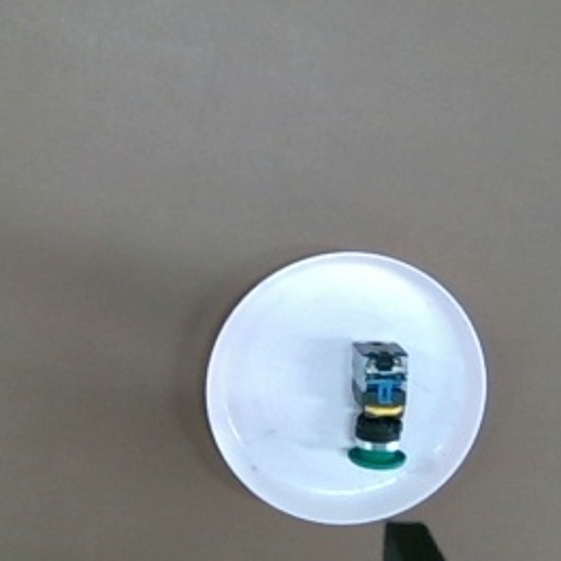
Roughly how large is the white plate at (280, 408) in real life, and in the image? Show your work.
True span ~ 18.5 cm
Edges: (207, 388), (485, 388)
Span in the image = 485 - 207 = 278 px
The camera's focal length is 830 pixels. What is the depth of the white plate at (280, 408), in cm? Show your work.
Distance = focal length * true span / span in the image = 830 * 18.5 / 278 = 55.2 cm
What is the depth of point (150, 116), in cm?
54.0
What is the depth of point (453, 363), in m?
0.552
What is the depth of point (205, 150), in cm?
54.3
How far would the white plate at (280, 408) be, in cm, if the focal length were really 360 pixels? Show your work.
Distance = focal length * true span / span in the image = 360 * 18.5 / 278 = 24.0 cm
